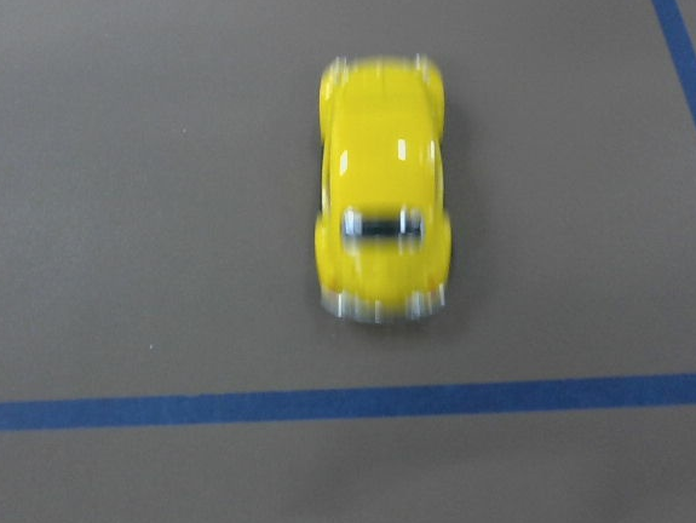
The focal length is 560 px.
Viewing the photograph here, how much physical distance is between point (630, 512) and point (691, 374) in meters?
0.052

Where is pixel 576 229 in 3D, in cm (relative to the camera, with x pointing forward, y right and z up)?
(21.4, 8.6, 1.2)

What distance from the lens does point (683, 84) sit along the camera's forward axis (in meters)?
0.239

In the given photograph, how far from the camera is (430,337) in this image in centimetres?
20.0

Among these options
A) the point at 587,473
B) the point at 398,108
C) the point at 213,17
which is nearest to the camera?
the point at 587,473

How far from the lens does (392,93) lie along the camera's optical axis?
8.42 inches

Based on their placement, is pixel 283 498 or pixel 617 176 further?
pixel 617 176

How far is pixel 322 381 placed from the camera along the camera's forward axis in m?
0.195

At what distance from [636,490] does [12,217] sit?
0.249m

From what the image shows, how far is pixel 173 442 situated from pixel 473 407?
0.337 ft

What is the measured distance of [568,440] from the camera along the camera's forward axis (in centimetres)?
18.6

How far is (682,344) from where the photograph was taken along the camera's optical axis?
19.6cm

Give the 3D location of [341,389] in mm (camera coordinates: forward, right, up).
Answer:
(194, -2, -44)

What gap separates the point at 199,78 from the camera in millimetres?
249

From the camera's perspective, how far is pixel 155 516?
0.180 metres

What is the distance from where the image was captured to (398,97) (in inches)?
8.38

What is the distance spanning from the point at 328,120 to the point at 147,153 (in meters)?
0.079

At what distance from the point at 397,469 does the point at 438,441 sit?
1.6 centimetres

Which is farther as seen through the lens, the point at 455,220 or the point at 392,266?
the point at 455,220

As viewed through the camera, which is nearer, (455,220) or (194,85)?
(455,220)

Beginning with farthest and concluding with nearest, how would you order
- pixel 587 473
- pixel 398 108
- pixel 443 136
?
pixel 443 136
pixel 398 108
pixel 587 473

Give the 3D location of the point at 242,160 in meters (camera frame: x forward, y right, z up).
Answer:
(0.231, -0.043, 0.042)

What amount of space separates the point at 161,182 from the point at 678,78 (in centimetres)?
22.0
